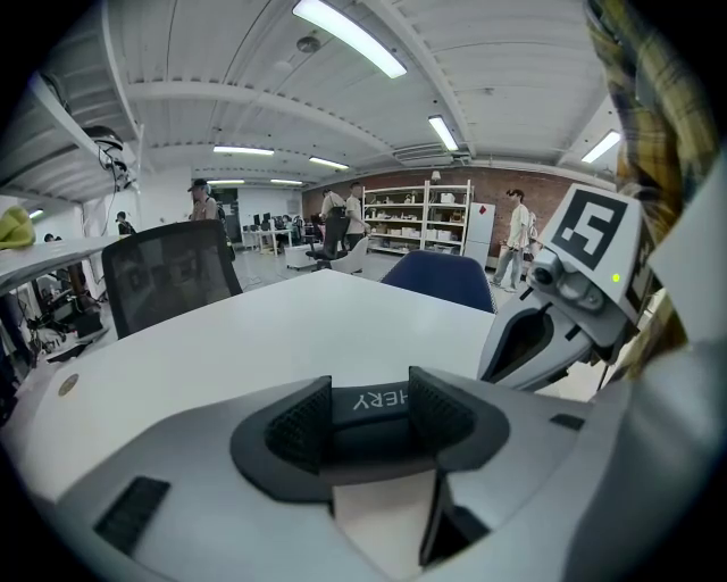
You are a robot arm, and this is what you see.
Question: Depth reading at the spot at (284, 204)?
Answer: approx. 5.51 meters

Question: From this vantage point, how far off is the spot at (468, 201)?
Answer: approx. 3.17 meters

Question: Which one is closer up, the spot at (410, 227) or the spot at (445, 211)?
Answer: the spot at (445, 211)

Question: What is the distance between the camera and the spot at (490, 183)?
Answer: approx. 3.11 meters

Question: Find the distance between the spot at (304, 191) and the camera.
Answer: approx. 5.65 meters

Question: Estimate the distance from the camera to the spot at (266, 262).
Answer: approx. 4.06 meters

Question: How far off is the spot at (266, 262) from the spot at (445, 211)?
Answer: approx. 4.70 meters

